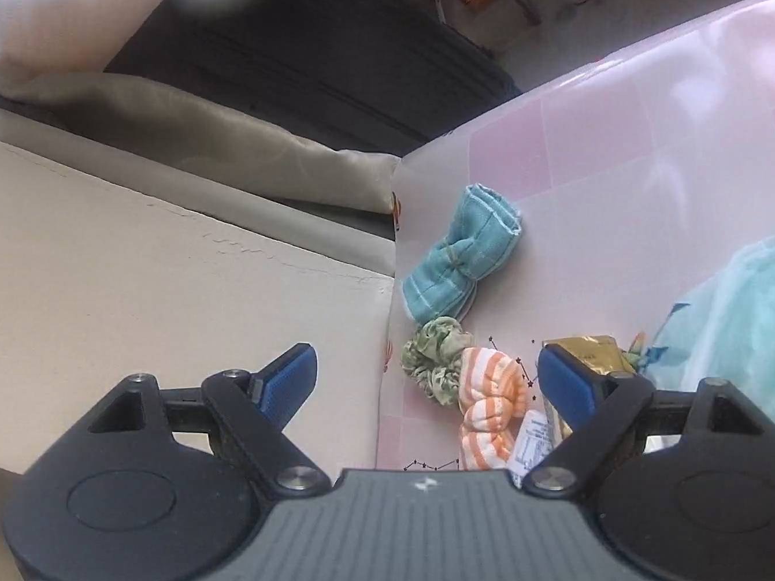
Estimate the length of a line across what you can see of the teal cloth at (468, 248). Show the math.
True size ≈ 13.9 cm
Endpoints: (419, 323), (503, 198)
Size in the image = √((503 − 419)² + (323 − 198)²) = 151 px
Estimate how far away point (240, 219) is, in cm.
40.8
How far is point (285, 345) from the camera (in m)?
0.416
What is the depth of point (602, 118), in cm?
33.1
